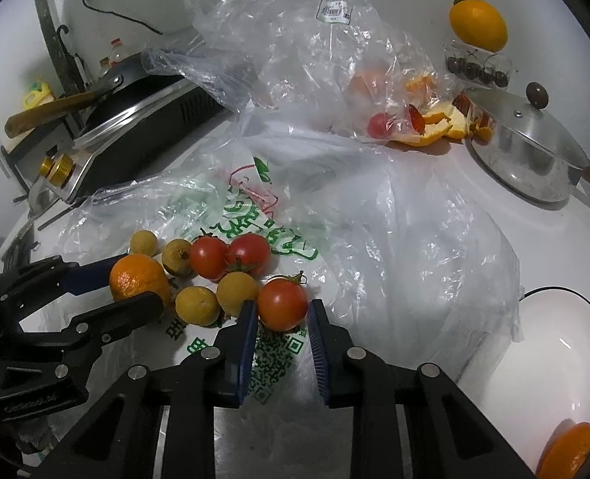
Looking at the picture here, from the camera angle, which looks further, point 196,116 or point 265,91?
point 196,116

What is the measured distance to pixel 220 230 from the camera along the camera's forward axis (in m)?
0.190

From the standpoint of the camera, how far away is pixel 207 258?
145mm

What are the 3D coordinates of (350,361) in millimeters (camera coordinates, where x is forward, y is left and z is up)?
(73, -19, -40)

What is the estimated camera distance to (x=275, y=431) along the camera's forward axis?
94 millimetres

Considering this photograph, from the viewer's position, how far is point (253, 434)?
94 mm

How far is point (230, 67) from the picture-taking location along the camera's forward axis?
0.809 feet

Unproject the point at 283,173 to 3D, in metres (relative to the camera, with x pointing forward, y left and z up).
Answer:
(0.160, 0.007, 0.044)

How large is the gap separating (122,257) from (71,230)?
0.082 m

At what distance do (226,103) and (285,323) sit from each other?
287 millimetres

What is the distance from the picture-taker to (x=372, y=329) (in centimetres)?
11.7

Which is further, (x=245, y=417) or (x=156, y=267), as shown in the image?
(x=156, y=267)

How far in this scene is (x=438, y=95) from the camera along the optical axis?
9.55 inches

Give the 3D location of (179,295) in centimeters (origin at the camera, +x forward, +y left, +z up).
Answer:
(13.0, 6.7, -3.3)

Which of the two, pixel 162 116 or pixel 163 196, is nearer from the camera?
pixel 163 196

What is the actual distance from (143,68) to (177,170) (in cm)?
30.5

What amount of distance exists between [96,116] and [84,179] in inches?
9.92

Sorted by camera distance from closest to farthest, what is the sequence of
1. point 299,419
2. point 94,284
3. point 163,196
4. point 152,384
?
1. point 152,384
2. point 299,419
3. point 94,284
4. point 163,196

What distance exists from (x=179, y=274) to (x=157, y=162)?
23.0 cm

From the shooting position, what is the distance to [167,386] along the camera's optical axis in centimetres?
6.1

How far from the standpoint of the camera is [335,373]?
7.1 cm

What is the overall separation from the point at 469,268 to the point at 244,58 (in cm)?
27.2

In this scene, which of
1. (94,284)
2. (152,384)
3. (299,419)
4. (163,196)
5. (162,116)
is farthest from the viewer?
(162,116)
